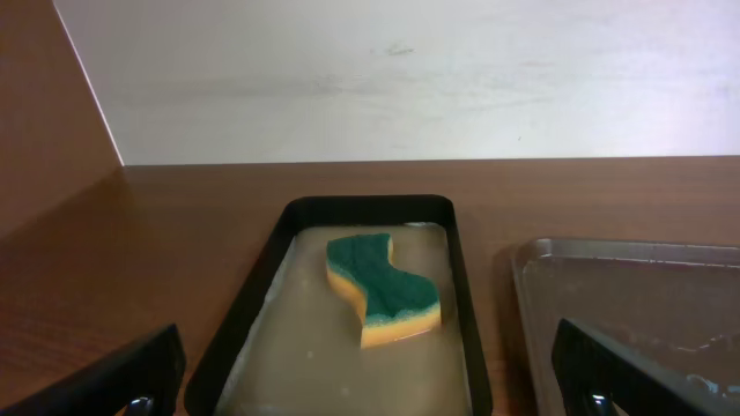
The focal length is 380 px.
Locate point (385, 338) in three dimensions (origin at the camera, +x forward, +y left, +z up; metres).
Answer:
(0.298, -0.012, -0.102)

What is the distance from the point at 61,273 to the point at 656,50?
2.625 ft

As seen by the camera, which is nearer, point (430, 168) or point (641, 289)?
point (641, 289)

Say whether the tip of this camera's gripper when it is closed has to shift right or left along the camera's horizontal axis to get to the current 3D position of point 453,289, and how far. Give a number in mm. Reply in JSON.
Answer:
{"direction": "right", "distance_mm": 78}

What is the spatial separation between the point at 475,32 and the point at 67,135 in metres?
0.648

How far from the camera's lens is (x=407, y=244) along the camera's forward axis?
16.27 inches

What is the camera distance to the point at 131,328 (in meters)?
0.339

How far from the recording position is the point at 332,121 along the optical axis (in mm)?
611

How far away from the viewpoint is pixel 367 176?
585mm

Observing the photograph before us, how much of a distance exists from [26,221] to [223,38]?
387 millimetres

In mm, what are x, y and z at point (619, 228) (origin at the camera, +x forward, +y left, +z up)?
(421, -281, -21)

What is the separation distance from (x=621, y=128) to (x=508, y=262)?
1.144ft

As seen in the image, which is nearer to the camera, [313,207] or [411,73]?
[313,207]

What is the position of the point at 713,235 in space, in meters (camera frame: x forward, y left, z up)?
(0.399, -0.369, -0.028)

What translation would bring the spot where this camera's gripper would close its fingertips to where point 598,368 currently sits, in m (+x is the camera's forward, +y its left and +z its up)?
(-0.017, -0.049, 0.000)

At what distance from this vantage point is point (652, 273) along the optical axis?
353 mm

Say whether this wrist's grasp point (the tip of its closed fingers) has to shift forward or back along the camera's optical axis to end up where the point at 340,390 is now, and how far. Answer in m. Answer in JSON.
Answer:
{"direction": "forward", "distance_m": 0.173}

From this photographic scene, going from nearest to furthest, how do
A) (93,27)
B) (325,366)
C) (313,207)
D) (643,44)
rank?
(325,366) → (313,207) → (643,44) → (93,27)

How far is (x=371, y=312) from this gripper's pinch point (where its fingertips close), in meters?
0.204

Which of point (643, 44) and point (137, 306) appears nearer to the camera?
point (137, 306)

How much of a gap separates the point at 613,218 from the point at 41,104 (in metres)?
0.801

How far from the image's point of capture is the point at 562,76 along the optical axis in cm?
53.8

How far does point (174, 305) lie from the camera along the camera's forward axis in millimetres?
361

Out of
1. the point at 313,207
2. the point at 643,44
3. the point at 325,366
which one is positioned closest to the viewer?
the point at 325,366

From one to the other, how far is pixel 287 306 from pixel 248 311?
1.49 inches

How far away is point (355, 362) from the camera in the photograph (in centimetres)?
28.7

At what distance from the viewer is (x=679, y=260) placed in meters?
0.363
